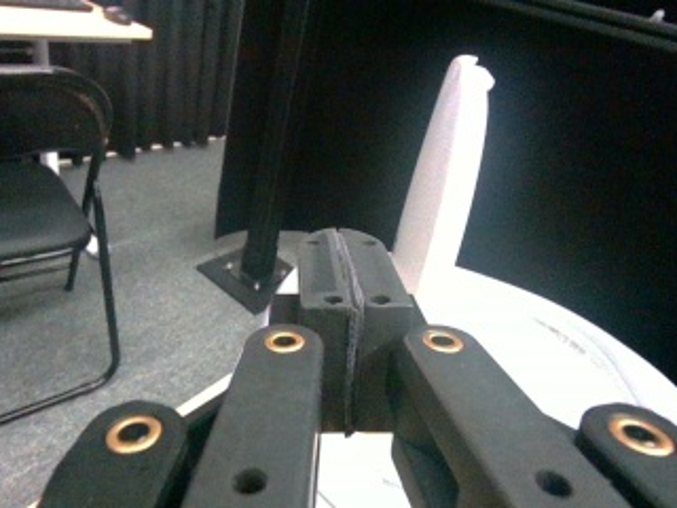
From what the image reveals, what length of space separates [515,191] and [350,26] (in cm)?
56.9

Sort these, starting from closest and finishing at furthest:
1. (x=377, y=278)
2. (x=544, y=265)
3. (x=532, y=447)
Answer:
(x=532, y=447), (x=377, y=278), (x=544, y=265)

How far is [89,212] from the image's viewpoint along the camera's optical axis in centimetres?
99.4

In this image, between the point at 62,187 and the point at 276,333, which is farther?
the point at 62,187

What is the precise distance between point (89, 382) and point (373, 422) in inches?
49.24

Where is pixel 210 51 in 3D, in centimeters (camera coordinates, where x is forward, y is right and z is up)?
(226.7, -65.0, 102.3)

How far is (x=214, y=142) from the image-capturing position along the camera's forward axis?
8.591ft

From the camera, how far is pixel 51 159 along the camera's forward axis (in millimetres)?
1494

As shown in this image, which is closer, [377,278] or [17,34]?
[377,278]

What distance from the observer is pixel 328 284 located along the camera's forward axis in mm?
87

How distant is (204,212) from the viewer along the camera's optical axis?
194.4 cm

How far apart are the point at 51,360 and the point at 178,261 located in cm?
56.9

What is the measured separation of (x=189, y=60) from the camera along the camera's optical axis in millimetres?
2206

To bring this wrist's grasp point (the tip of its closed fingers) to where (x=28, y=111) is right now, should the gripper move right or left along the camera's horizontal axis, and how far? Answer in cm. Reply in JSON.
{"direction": "left", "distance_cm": 49.9}

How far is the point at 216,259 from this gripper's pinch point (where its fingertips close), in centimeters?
162.5

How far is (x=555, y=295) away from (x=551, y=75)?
1.606 feet

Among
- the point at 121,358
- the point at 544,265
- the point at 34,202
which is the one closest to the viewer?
the point at 34,202

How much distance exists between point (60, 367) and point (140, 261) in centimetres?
50.8

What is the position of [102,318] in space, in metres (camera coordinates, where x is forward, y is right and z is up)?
(1.319, -0.712, -0.195)

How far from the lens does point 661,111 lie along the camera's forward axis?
90.2 centimetres

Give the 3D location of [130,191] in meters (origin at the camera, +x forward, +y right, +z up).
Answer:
(1.939, -0.918, 0.274)

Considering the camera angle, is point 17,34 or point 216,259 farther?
point 216,259

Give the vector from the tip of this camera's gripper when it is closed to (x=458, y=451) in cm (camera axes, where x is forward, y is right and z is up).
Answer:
(-5.7, 1.6, -1.7)

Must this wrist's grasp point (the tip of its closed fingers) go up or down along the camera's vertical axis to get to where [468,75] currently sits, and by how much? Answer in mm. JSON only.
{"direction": "up", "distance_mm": 70}

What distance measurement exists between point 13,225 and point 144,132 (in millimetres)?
1509

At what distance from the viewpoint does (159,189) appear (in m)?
2.02

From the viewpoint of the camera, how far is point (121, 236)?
1.66 metres
